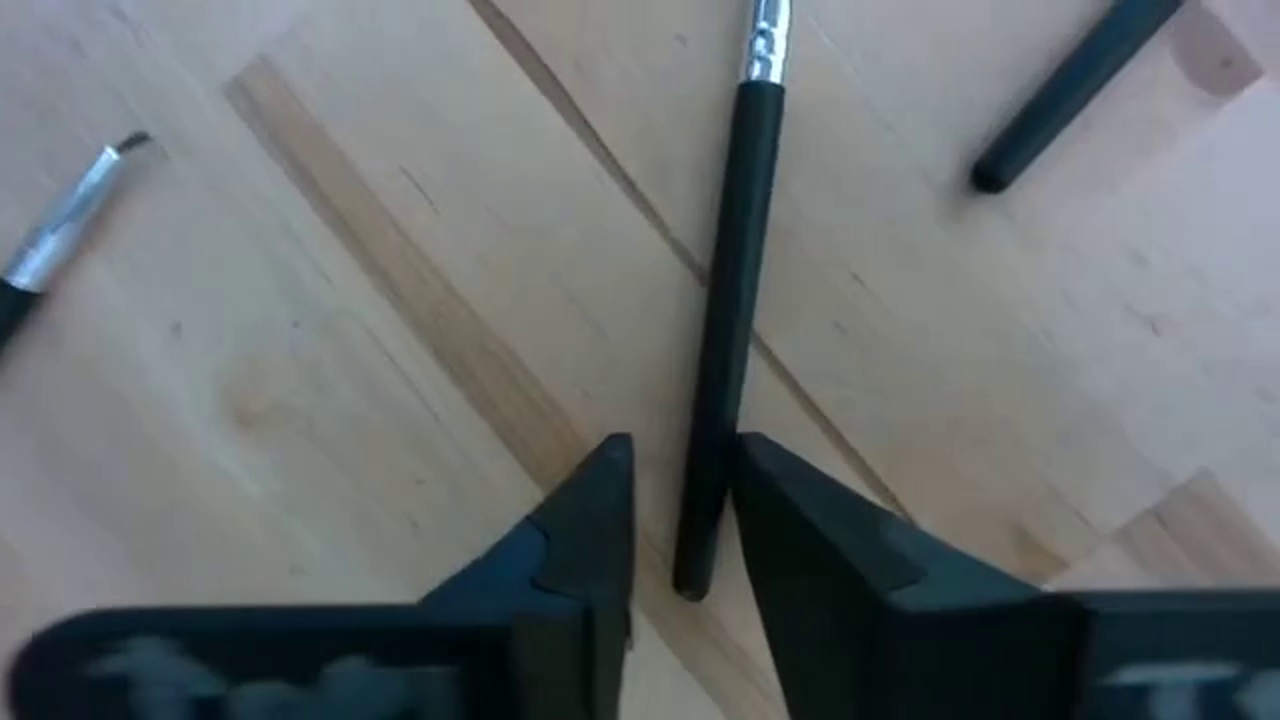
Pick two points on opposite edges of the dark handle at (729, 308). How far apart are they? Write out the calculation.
Real span ~ 7.7 cm
Edges: (688, 598), (762, 82)
Span in the image = sqrt((762 - 688)**2 + (598 - 82)**2) = 521 px
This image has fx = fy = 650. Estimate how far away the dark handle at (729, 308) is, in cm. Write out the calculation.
Distance from the camera = focal length * real span / span in the image = 650 * 7.7 / 521 = 9.6 cm
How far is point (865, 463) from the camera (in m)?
0.098
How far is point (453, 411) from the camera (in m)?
0.102
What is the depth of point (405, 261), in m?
0.100
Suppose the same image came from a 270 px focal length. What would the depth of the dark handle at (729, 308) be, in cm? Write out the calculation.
Distance from the camera = focal length * real span / span in the image = 270 * 7.7 / 521 = 4.0 cm
